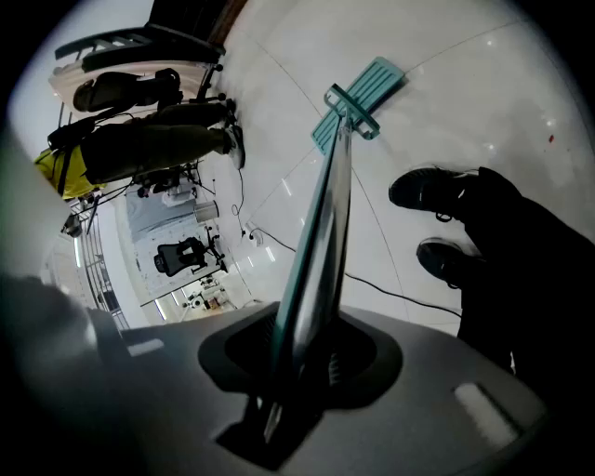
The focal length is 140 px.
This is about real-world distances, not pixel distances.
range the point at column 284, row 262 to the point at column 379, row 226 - 61.1 cm.
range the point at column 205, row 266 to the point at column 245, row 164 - 214.8 cm.
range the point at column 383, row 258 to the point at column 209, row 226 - 276.6 cm.
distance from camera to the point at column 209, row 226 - 236.7 cm.
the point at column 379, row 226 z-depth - 39.4 cm.
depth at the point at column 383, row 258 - 41.5 cm.
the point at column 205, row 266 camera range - 219.6 cm.
